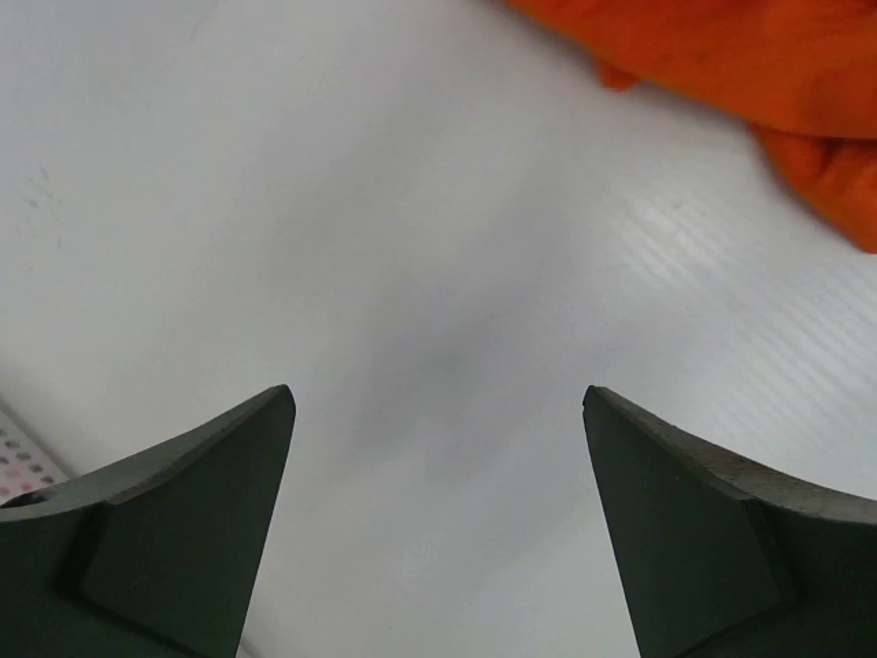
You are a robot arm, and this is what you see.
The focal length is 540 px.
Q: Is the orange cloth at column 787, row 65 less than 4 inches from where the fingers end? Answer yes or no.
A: No
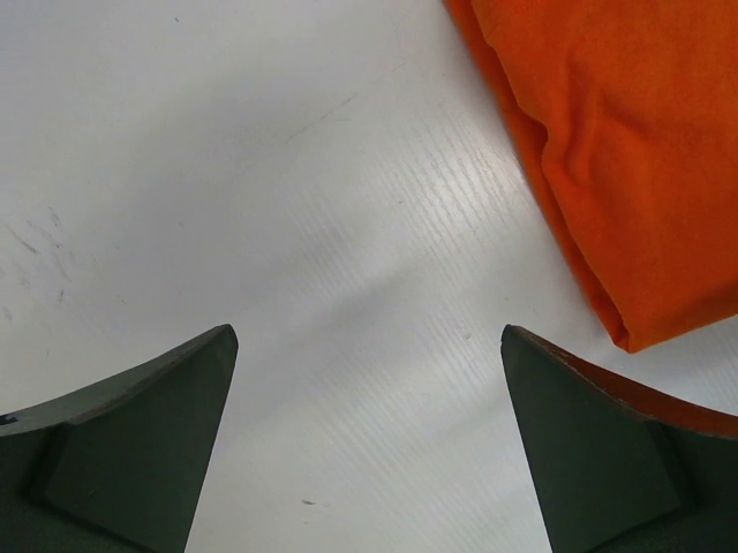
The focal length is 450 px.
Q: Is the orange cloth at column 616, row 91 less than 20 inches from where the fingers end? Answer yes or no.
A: Yes
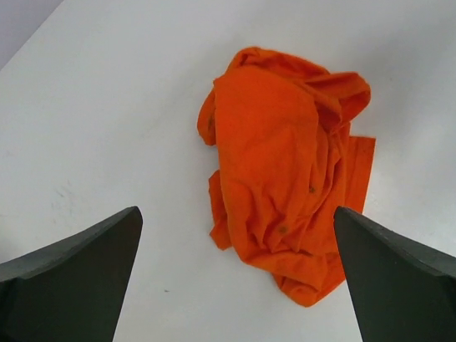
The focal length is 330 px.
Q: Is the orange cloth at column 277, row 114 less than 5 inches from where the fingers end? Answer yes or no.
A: No
